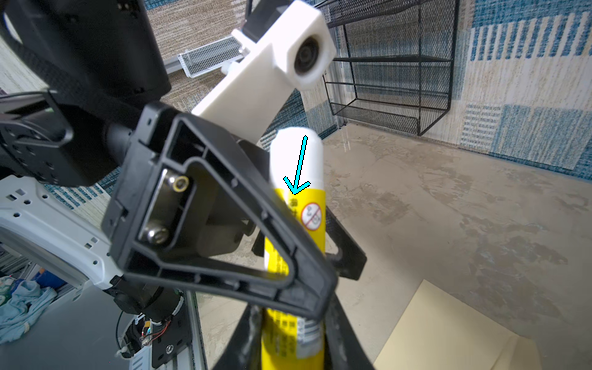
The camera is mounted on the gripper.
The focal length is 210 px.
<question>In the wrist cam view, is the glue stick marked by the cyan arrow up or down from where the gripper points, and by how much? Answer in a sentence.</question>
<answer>Relative to where the jaws point in the wrist view, the glue stick marked by the cyan arrow is 4.8 cm up.</answer>
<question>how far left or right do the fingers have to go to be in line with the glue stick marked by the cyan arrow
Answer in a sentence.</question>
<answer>The off-center distance of the glue stick marked by the cyan arrow from the gripper centerline is 0.2 cm right.</answer>
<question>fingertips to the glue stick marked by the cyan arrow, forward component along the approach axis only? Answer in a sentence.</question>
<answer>Along the tool axis, the glue stick marked by the cyan arrow sits beyond the tool tip by 0.9 cm.</answer>
